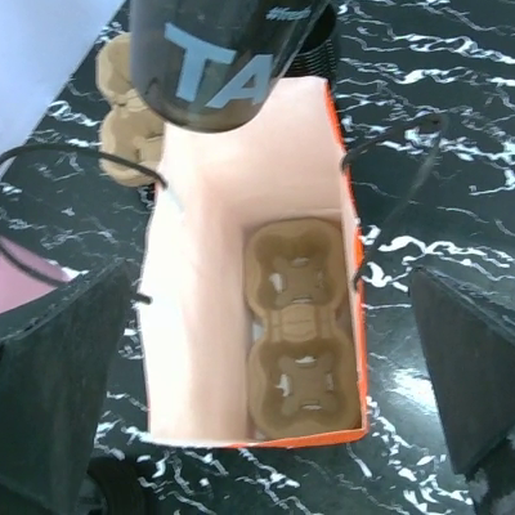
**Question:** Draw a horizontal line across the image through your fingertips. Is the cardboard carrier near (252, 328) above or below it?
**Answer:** below

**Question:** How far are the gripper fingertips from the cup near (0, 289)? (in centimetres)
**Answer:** 42.3

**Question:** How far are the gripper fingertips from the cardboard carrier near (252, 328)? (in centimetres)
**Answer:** 37.8

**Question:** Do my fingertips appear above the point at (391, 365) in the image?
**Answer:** yes

